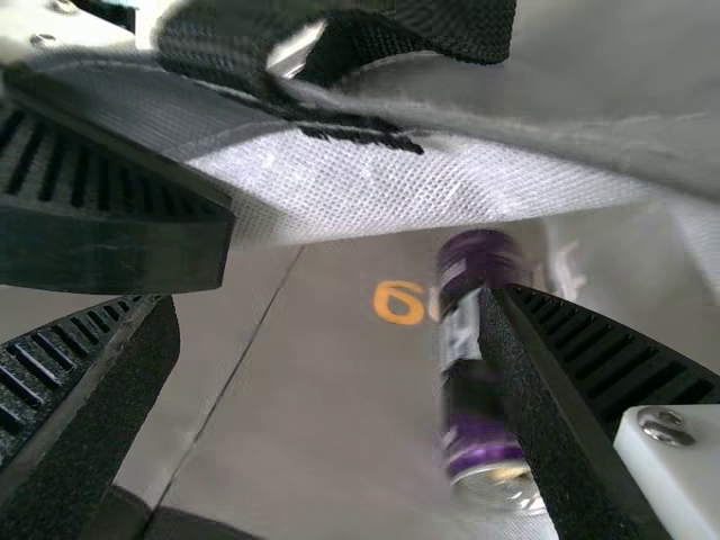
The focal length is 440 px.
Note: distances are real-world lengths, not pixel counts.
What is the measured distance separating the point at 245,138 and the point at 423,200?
0.139ft

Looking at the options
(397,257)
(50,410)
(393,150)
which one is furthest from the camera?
(397,257)

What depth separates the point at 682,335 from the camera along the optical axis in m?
0.246

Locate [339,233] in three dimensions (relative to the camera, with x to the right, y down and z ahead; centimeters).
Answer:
(-0.5, -0.9, 11.2)

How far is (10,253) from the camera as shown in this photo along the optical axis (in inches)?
3.39

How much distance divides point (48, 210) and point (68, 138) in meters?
0.024

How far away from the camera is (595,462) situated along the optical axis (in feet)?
0.202

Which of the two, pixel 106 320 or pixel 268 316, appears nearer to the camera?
pixel 106 320

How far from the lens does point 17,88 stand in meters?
0.098

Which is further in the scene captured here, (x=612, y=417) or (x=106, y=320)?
(x=106, y=320)

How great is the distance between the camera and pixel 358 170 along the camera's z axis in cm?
9.8

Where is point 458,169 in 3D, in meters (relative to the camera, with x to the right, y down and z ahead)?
(0.021, -0.021, 0.093)

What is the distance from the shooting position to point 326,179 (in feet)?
0.332

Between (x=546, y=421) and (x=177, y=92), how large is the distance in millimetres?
97

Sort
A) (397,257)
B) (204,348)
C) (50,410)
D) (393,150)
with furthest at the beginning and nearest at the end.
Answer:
(397,257) → (204,348) → (393,150) → (50,410)

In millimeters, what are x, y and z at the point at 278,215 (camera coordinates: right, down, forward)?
(-20, -13, 109)

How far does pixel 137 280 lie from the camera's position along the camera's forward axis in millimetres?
96

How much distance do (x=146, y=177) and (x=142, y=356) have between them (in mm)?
40

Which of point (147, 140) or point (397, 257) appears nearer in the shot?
point (147, 140)

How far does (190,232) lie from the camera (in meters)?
0.096

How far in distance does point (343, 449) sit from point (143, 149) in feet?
0.618

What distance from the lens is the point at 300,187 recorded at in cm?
10.3

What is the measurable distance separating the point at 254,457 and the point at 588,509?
198 mm
